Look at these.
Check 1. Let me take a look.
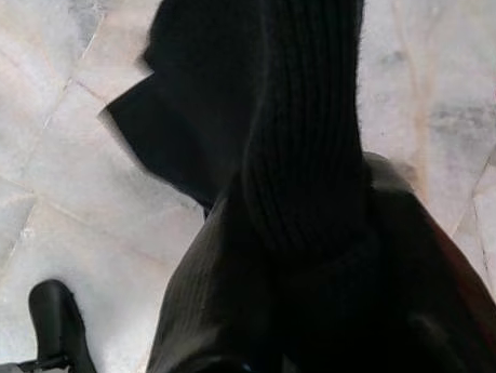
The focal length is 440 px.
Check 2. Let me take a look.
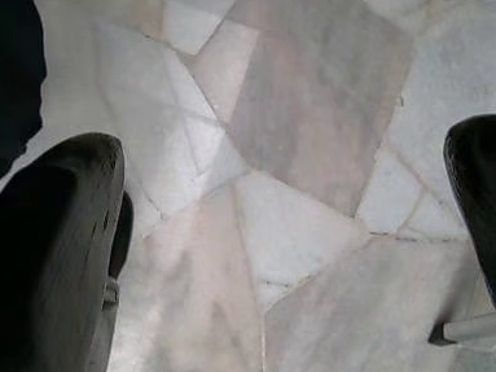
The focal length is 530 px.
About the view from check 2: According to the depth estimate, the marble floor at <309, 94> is 67 cm from the camera.
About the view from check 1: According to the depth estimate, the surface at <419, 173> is 70 cm from the camera.
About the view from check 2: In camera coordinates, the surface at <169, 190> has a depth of 64 cm.
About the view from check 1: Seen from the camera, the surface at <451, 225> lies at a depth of 70 cm.
